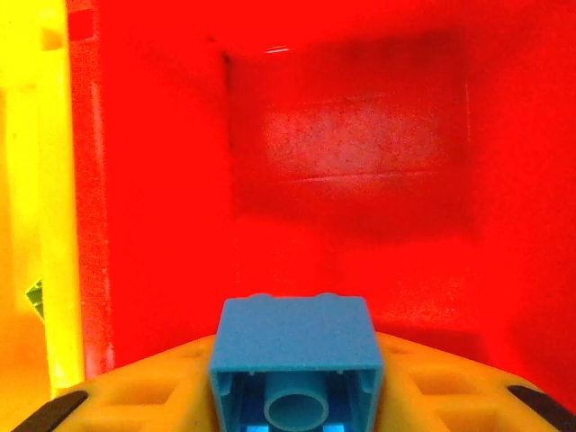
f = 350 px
Depth estimate for the red bin at pixel [360, 162], please.
1: 14 centimeters
2: 6 centimeters
3: 31 centimeters

1

In three-dimensional space, how far apart are the red bin at pixel [360, 162] and the point at [461, 215]?
1: 2 centimeters
2: 3 centimeters
3: 4 centimeters

3

Which of these two is further from the camera: the point at [61, 340], the point at [15, 88]?
1: the point at [61, 340]
2: the point at [15, 88]

2

Please tell me whether the point at [175, 338] or the point at [461, 215] is farther from the camera.
1: the point at [175, 338]
2: the point at [461, 215]

2

Quick one: the point at [57, 131] or the point at [432, 413], which is farther out from the camera?
1: the point at [432, 413]
2: the point at [57, 131]

2

Let me check the distance from the point at [175, 338] to the point at [57, 131]. A rough figure will do.

7 centimeters

What is the true 3D distance from the point at [61, 340] to the point at [15, 88]?
1: 15 centimeters
2: 28 centimeters

1

